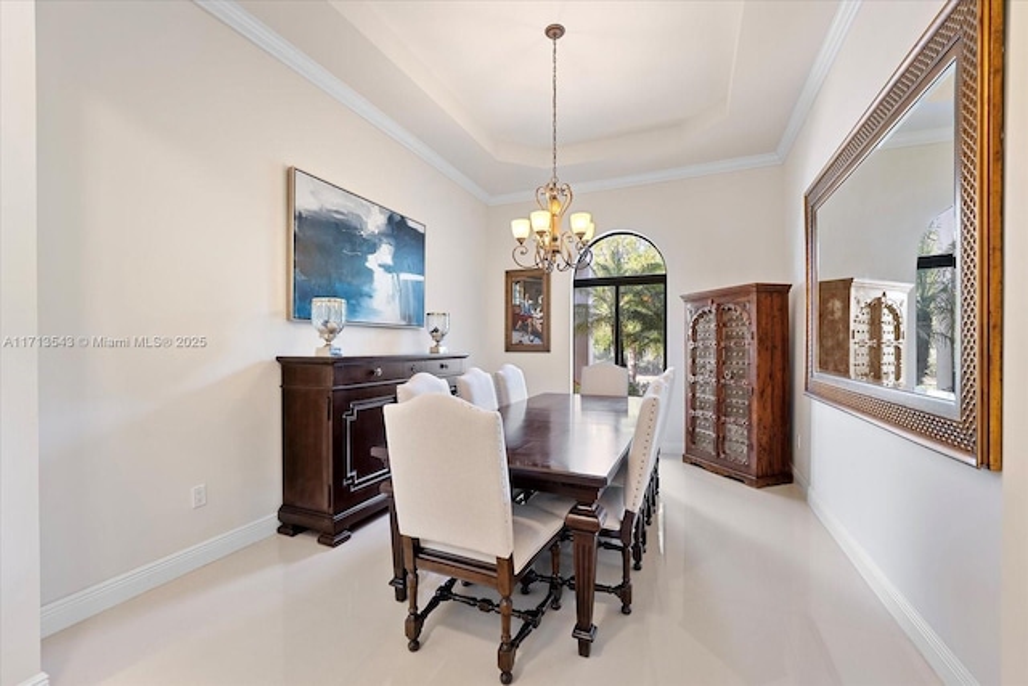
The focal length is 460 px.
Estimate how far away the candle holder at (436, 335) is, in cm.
415.6
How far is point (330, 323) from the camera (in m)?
2.896
